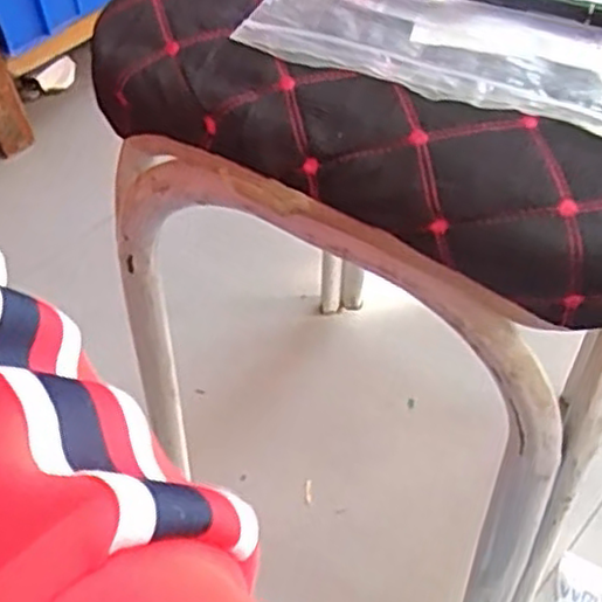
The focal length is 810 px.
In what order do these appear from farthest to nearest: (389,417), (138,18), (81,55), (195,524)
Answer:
(81,55)
(389,417)
(138,18)
(195,524)

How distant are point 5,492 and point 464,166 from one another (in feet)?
0.601

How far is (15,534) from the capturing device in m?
0.160

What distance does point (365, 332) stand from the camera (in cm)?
80.2

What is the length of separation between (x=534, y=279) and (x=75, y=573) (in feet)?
0.604

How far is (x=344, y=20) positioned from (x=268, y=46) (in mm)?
33

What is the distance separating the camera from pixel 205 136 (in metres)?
0.324

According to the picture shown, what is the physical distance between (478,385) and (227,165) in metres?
0.464

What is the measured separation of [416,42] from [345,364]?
1.674 ft

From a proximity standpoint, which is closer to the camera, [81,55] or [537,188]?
[537,188]

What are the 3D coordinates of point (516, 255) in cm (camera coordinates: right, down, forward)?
(7.4, -1.6, 27.6)

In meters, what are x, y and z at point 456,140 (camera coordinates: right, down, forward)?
(0.056, -0.057, 0.285)

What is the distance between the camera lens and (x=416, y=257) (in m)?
0.299

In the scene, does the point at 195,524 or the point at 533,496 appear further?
the point at 533,496

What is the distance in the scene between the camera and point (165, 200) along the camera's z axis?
1.246 ft

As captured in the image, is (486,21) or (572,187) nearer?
(572,187)

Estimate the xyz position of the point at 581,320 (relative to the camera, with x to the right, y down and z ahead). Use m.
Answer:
(0.102, 0.007, 0.290)

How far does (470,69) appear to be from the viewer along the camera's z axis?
299 millimetres

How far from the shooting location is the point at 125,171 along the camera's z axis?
425 millimetres

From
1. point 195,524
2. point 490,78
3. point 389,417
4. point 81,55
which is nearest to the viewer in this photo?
point 195,524

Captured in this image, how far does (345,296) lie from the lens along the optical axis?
2.647ft

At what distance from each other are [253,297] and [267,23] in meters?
0.551

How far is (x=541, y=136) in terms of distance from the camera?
280 millimetres
